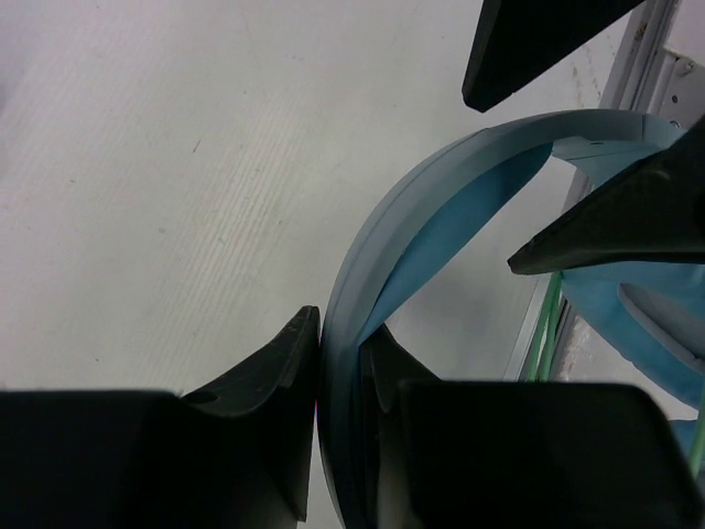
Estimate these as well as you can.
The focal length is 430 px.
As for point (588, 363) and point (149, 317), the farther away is point (588, 363).
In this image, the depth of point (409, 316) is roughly 12.3 in.
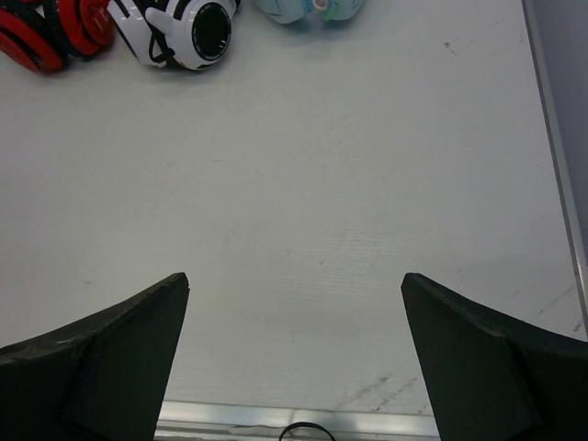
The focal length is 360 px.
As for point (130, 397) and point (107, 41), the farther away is point (107, 41).
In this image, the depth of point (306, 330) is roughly 14.8 in.
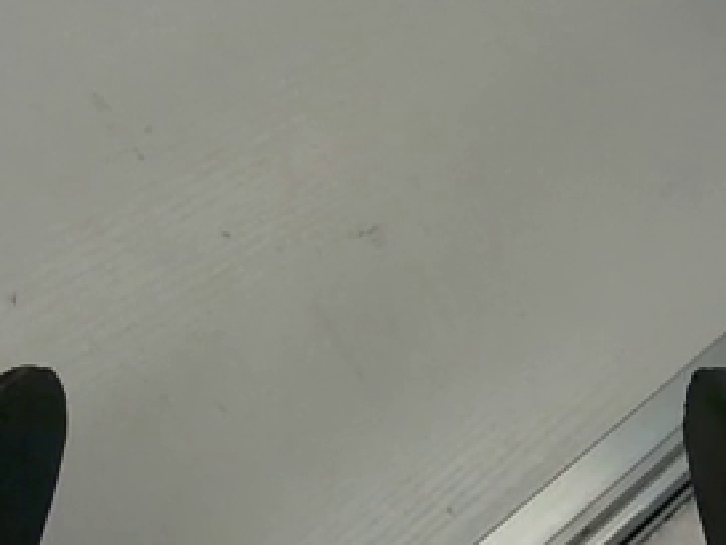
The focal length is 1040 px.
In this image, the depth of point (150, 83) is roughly 15.2 in.
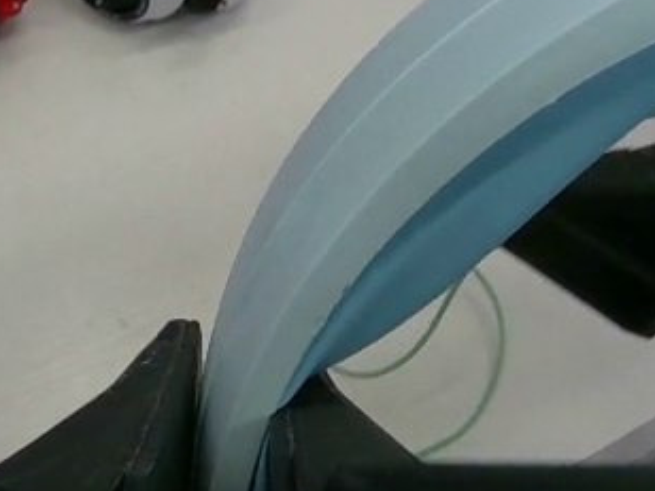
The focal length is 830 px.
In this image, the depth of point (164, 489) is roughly 3.7 in.
